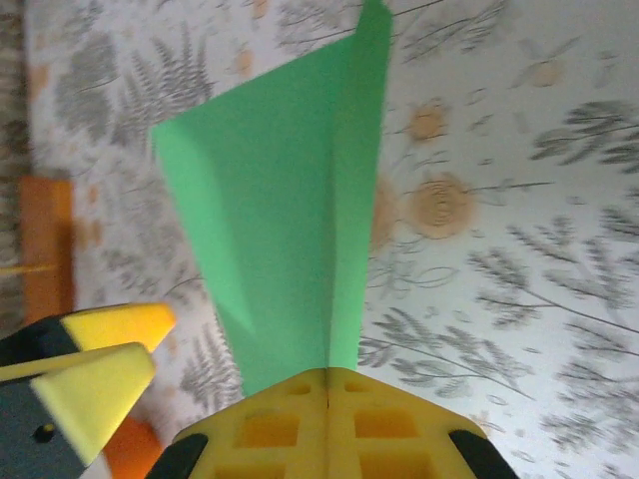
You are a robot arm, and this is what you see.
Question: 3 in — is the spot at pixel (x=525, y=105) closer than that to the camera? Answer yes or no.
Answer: No.

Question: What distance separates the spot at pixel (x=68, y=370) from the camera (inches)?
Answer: 5.2 in.

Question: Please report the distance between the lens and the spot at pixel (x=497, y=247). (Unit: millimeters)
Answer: 159 mm.

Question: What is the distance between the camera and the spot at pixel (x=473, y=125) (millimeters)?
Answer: 162 mm.

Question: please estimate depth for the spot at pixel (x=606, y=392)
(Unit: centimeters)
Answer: 14.0 cm.

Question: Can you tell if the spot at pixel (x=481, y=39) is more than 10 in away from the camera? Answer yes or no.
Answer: No.

